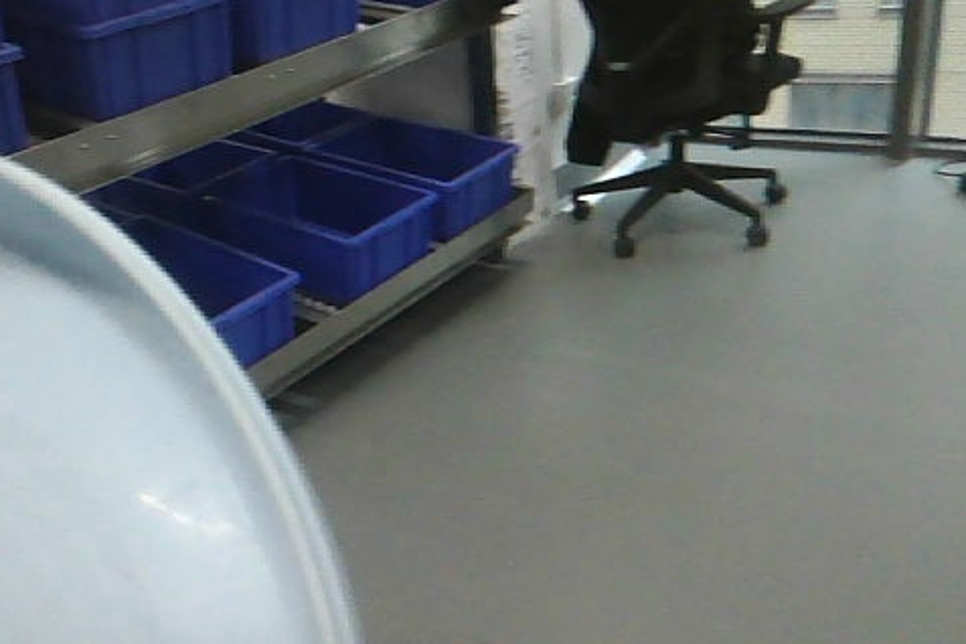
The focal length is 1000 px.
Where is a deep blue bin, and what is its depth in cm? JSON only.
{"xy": [383, 231], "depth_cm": 220.0}
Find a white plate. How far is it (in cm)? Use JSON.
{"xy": [5, 495], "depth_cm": 19.4}
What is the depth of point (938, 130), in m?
3.318
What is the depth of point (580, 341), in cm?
240.3
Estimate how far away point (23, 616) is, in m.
0.189
